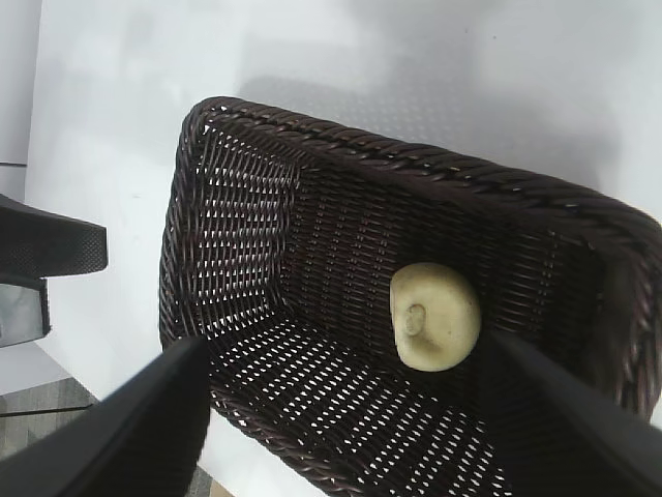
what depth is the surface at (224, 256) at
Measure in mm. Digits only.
377
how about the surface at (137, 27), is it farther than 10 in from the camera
yes
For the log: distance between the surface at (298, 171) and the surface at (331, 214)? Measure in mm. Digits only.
44
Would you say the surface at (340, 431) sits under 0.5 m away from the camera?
yes
